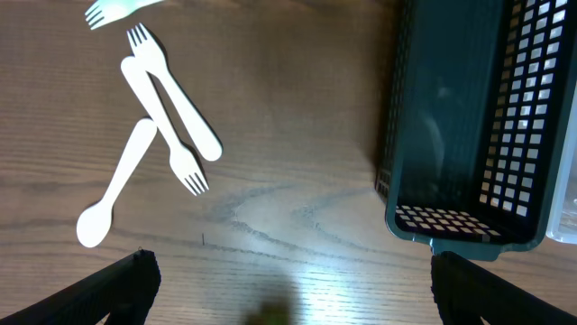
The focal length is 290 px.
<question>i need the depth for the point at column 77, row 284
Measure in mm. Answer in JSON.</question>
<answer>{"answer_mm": 67}</answer>
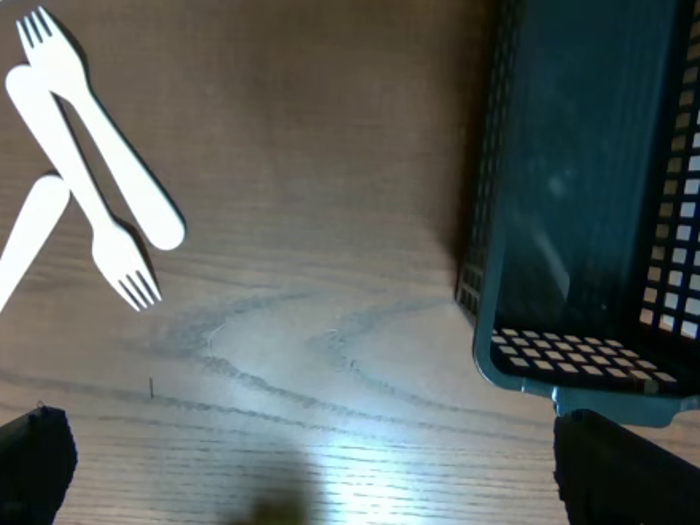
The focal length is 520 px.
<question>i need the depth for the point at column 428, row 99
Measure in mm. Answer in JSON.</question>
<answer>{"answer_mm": 308}</answer>
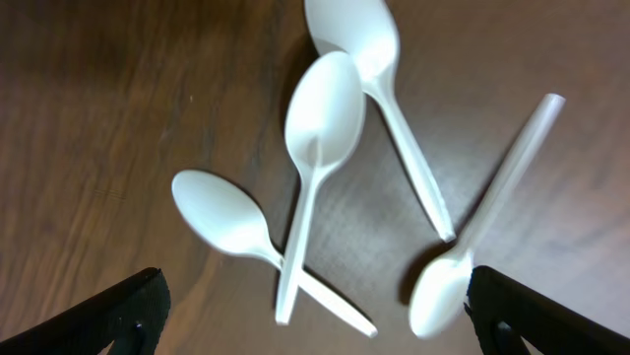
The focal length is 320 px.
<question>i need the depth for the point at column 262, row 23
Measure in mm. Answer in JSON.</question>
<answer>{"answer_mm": 146}</answer>
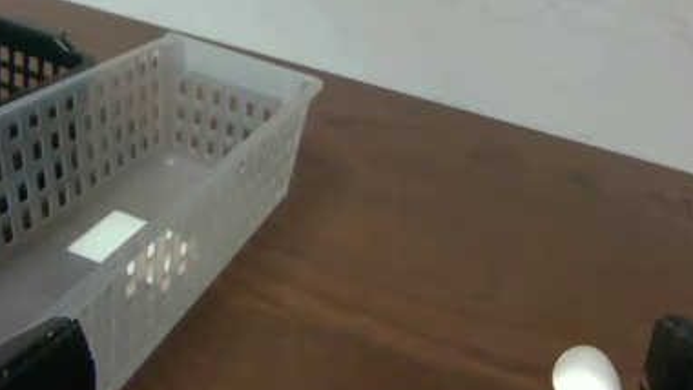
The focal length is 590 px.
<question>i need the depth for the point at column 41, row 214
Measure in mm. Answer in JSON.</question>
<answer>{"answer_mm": 346}</answer>
